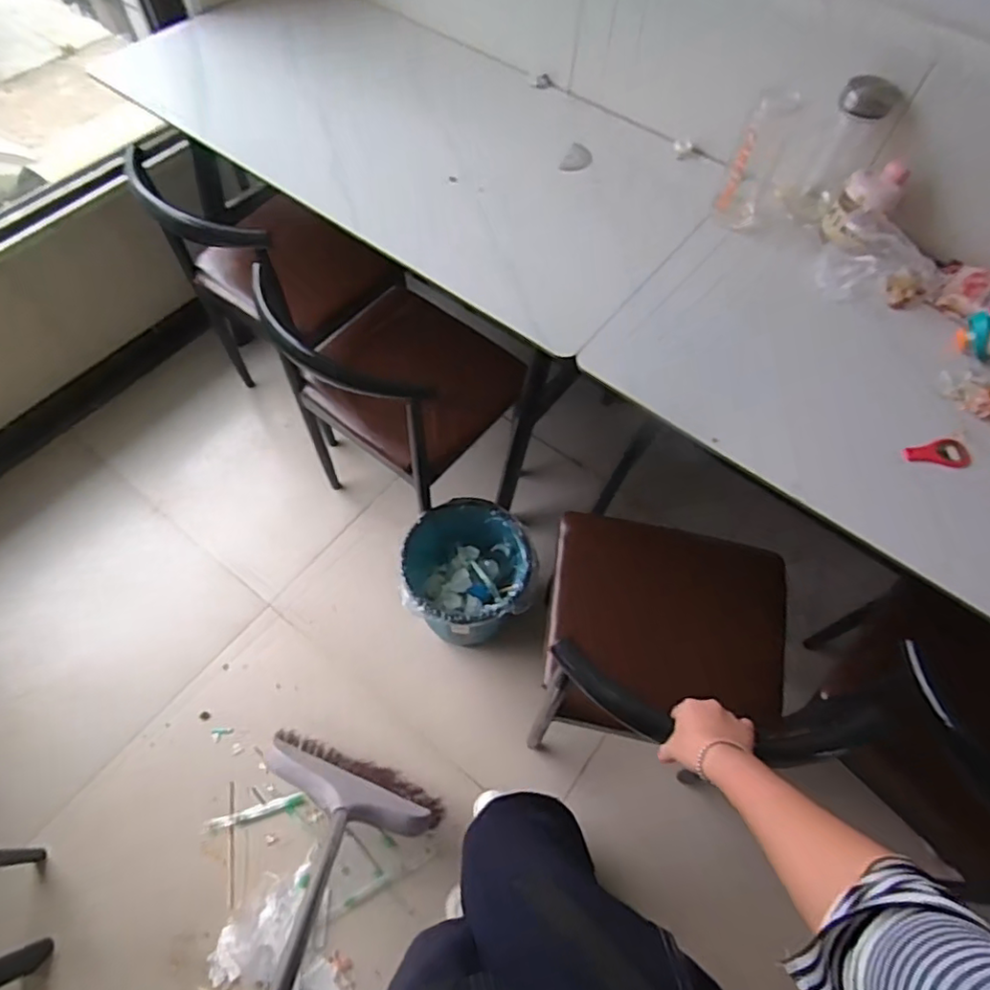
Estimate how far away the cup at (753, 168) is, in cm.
97.9
